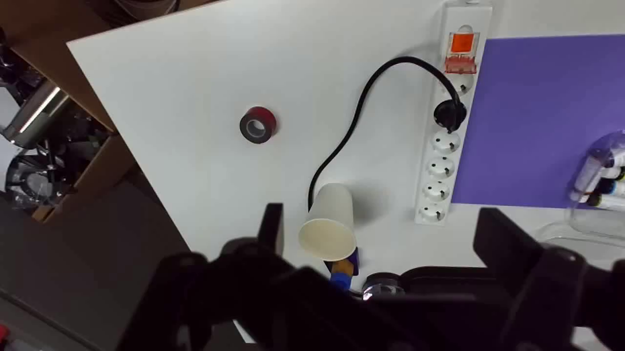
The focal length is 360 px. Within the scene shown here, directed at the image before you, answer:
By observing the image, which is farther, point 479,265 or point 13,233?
point 13,233

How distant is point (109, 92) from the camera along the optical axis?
1.895 feet

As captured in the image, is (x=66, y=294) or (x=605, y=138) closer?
(x=605, y=138)

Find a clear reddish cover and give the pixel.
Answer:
(460, 65)

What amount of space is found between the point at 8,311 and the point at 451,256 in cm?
117.1

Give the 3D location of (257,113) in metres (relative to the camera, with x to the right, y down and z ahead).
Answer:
(-0.083, -0.092, 0.520)

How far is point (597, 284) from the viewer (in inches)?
4.39

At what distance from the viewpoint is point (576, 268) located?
4.27 inches

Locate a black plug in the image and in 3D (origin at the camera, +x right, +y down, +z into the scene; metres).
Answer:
(446, 115), at (0.167, -0.078, 0.452)

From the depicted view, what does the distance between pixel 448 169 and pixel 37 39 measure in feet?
3.500

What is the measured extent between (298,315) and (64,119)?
1.352m

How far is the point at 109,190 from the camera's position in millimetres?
1445

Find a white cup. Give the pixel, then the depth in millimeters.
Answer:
(328, 238), 547 millimeters

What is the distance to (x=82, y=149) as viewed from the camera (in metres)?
1.210

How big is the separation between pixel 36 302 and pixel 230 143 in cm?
91.8

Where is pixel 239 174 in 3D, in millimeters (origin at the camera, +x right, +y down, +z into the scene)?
(-132, -4, 630)

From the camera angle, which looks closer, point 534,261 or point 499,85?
point 534,261

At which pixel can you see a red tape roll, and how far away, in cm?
[258,125], 54.0 cm

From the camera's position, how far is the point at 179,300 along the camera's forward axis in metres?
0.090

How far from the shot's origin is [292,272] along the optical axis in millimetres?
97

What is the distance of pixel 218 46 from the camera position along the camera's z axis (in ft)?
1.654
